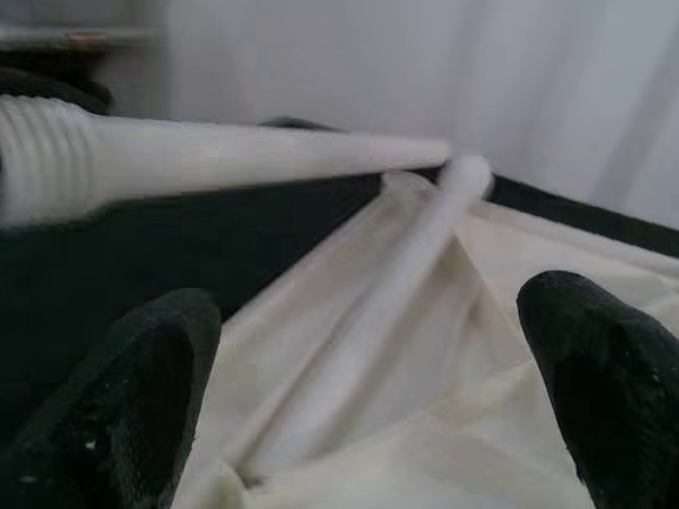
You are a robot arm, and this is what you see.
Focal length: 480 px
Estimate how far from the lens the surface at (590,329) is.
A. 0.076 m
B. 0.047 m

A

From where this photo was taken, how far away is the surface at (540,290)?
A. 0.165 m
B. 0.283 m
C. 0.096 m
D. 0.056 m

C

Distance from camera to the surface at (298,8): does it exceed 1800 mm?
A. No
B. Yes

A

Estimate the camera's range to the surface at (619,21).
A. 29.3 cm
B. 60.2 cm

B

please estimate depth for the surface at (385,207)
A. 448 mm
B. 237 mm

A

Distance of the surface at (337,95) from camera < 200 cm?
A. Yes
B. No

A

